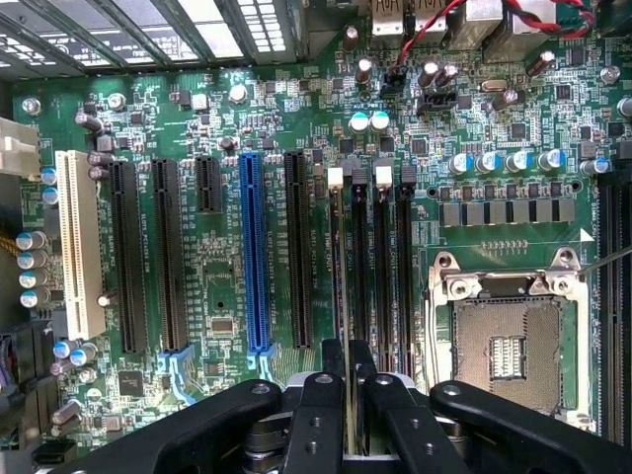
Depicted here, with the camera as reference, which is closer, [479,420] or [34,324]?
[479,420]

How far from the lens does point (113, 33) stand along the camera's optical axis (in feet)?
0.493

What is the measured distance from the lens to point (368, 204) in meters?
0.181

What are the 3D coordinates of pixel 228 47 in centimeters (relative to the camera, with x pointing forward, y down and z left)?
(16.7, -8.4, 3.8)

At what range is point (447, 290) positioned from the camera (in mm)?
178

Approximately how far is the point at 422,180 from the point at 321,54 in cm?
7.5

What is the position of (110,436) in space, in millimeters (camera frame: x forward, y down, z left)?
(193, 98, 103)

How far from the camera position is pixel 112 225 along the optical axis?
0.595 ft

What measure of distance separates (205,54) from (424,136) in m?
0.106

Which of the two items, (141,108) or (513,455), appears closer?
(513,455)

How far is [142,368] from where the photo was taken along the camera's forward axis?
0.627ft

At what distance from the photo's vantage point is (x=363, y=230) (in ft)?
0.592

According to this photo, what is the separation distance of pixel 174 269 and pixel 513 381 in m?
0.170

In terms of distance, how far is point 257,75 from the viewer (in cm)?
18.2

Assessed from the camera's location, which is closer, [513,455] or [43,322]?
[513,455]

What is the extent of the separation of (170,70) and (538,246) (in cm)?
19.3

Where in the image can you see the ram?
(343,297)

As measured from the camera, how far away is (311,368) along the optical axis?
18.8 centimetres

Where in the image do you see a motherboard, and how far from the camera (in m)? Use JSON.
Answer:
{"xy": [217, 296], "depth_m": 0.188}
